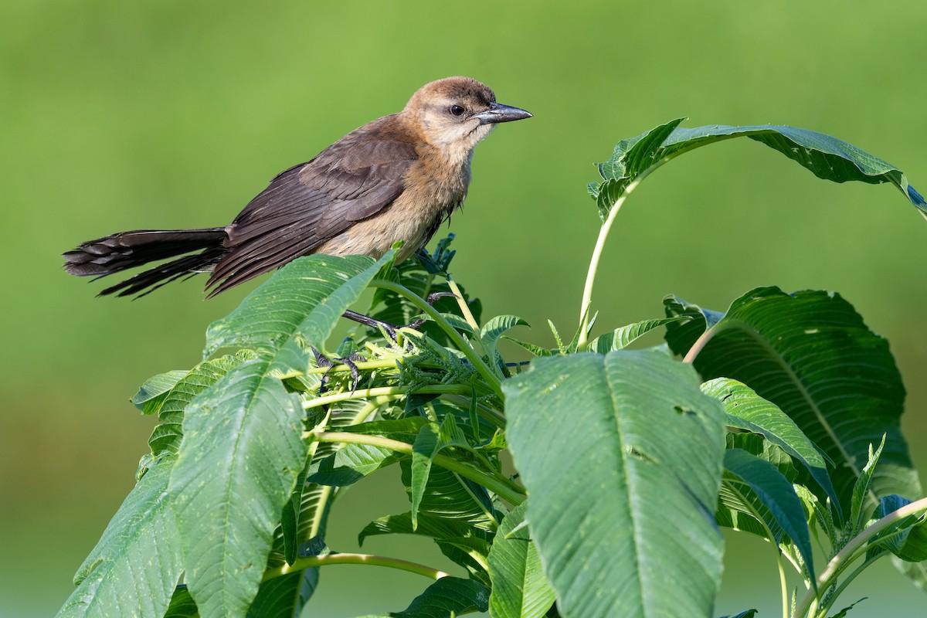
Is the broad green leaf at column 812, row 376 nearer to the camera than the green stem at column 439, row 460, or the other way round? Reply in plain English.
Answer: The green stem is in front.
Not the pixel distance, the real one: how far is the broad green leaf at column 812, row 376 from the green leaf at column 771, row 135 in mm? Reply in plain English.
Answer: They're about 164 millimeters apart.
